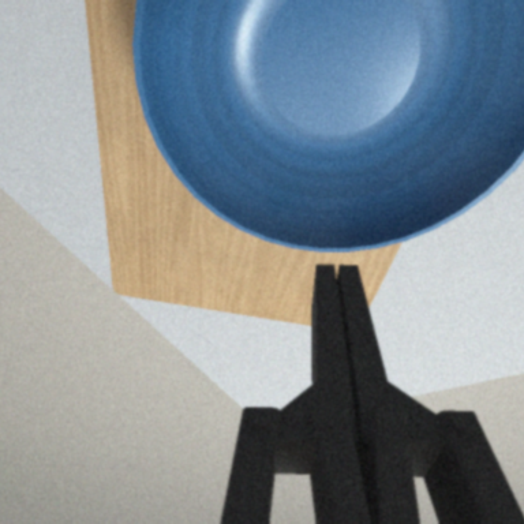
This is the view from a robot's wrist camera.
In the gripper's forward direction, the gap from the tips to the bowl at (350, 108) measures 0.14 m.
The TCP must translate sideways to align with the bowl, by 0.02 m right.
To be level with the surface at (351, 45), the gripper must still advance 0.14 m.
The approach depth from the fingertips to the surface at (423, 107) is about 0.14 m.
